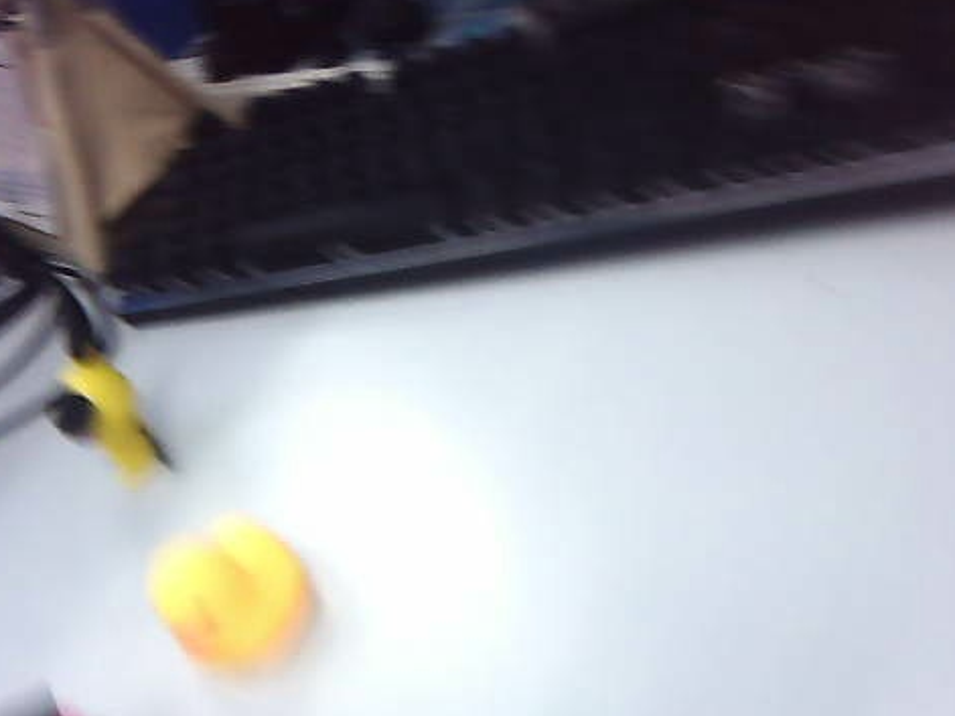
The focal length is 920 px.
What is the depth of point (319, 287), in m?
0.418
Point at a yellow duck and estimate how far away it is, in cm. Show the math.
Pixel: (230, 593)
Opposite edges: (190, 535), (283, 658)
Apparent size = √((283 - 190)² + (658 - 535)²) = 154 px
Actual size ≈ 4.9 cm
Distance = focal length × actual size / apparent size = 920 × 4.9 / 154 = 29.3 cm
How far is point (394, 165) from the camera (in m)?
0.408
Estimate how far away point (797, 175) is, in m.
0.324
